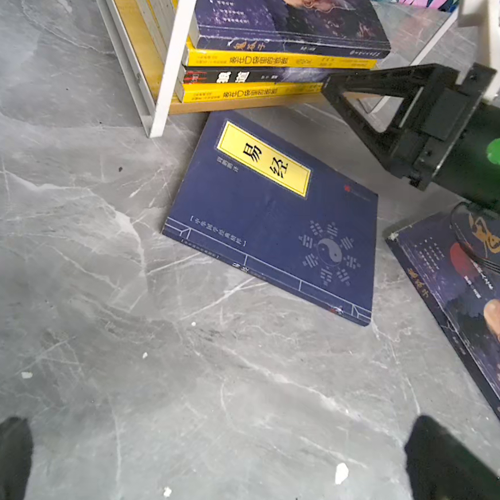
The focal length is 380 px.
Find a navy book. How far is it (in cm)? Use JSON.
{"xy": [264, 209], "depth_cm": 33.4}
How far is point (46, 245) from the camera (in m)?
0.267
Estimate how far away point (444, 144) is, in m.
0.231
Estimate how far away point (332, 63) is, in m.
0.367
